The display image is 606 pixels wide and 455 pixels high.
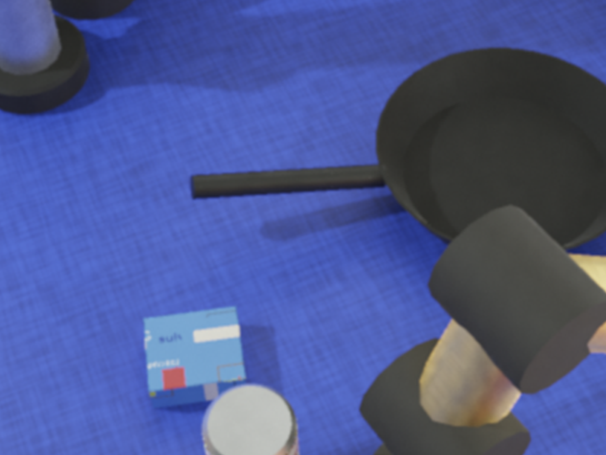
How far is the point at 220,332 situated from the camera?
100.3cm

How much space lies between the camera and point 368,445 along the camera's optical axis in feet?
3.200

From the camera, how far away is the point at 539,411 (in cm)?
98.9

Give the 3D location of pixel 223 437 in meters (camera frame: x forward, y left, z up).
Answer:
(0.848, 0.055, -0.144)

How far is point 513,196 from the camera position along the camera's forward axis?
1.109m

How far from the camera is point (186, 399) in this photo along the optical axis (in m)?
0.993

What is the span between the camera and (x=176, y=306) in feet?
3.456

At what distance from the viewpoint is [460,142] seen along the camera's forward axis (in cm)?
114.7

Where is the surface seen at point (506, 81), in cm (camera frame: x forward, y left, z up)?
(117.2, -19.5, 14.0)

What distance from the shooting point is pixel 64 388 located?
39.75 inches

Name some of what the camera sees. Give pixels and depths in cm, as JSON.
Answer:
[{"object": "box", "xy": [193, 356], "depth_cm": 99.1}, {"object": "can", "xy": [249, 454], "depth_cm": 84.0}, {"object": "pan", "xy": [487, 148], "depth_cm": 114.2}]
